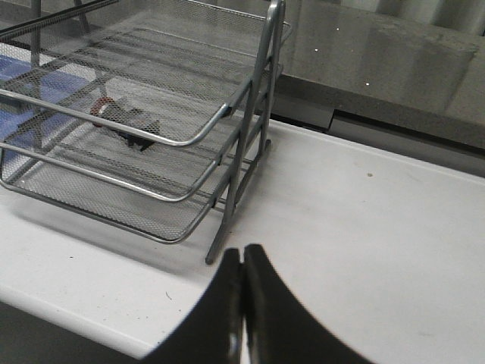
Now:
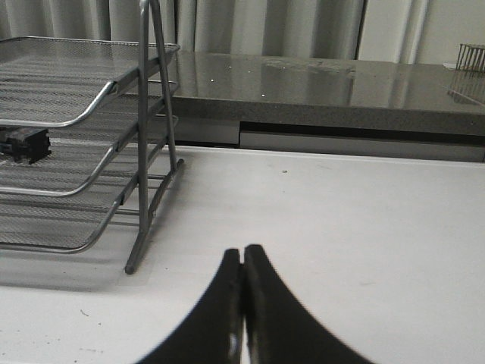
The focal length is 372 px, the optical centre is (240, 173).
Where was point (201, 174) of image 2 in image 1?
[285, 161]
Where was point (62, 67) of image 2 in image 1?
[175, 34]
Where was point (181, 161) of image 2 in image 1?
[268, 141]
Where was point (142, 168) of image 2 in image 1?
[235, 170]
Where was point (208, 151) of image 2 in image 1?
[297, 131]
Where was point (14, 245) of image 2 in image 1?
[120, 224]
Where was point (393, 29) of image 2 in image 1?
out of view
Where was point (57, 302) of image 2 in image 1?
[148, 279]
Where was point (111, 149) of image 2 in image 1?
[214, 162]
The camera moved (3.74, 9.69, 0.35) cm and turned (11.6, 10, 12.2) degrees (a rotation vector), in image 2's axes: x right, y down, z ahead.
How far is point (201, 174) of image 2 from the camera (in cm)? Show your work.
In image 1: (285, 161)
Lens distortion: small
Without the rotation = (285, 161) rotated by (-11.6, -10, -12.2) degrees = (225, 234)
Disparity in y = 234 - 174 = 60 px
Pixels from centre = 234 - 173 = 61 px
Depth = (focal length * move down - pixels from centre * move ahead) / disparity = (372 * 9.69 - 61 * 0.35) / 60 = (3604.68 - 21.35) / 60 = 3583.33 / 60 = 59.7 cm
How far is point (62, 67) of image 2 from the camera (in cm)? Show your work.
In image 1: (175, 34)
Lens distortion: small
Without the rotation = (175, 34) rotated by (-11.6, -10, -12.2) degrees = (90, 133)
Disparity in y = 133 - 67 = 66 px
Pixels from centre = 133 - 173 = -40 px
Depth = (focal length * move down - pixels from centre * move ahead) / disparity = (372 * 9.69 - (-40) * 0.35) / 66 = (3604.68 - (-14)) / 66 = 3618.68 / 66 = 54.8 cm
